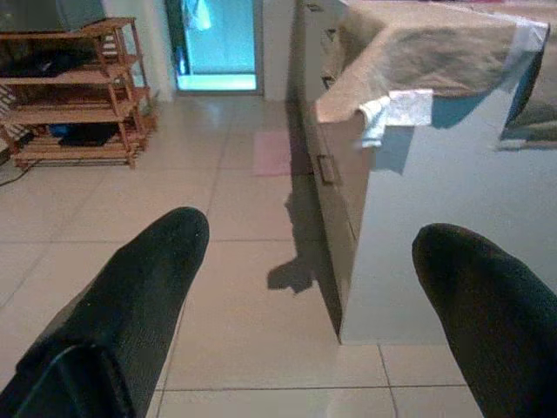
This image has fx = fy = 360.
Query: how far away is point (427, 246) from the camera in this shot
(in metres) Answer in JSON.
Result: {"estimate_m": 0.097}
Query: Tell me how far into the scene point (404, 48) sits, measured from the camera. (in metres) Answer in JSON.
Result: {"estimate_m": 0.451}
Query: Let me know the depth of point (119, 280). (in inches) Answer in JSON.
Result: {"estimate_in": 2.6}
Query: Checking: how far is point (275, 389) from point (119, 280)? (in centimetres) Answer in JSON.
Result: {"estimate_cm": 85.4}
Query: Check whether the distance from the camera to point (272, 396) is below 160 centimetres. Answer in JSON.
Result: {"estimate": true}
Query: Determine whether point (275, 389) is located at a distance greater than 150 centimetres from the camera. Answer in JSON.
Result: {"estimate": false}
